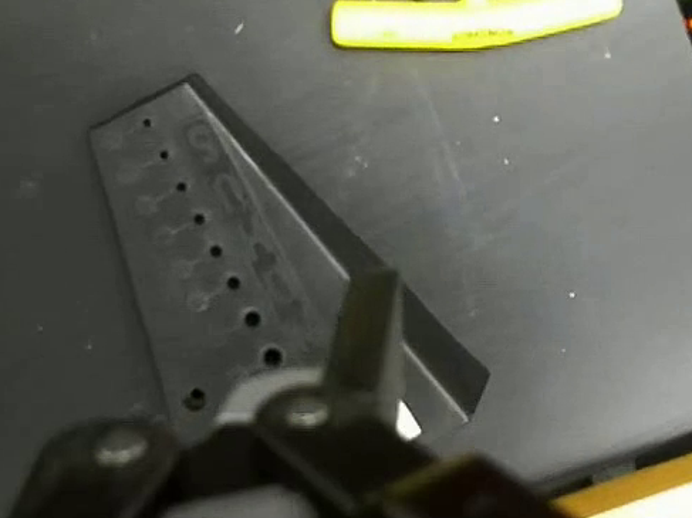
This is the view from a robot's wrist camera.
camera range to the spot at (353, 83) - 48.4 cm.
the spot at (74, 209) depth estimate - 50.0 cm.
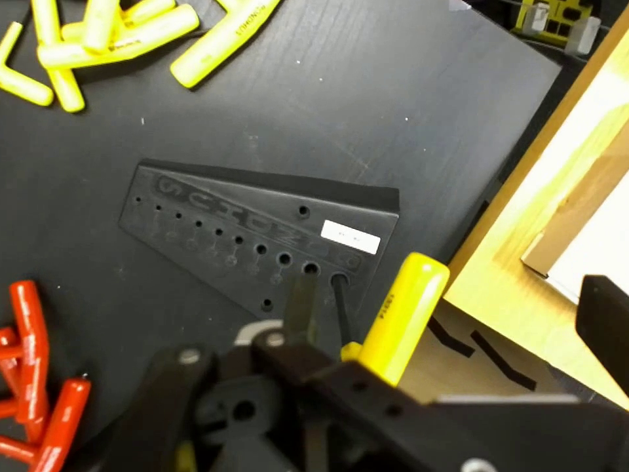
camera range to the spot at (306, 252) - 35.9 cm.
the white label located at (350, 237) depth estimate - 35.4 cm.
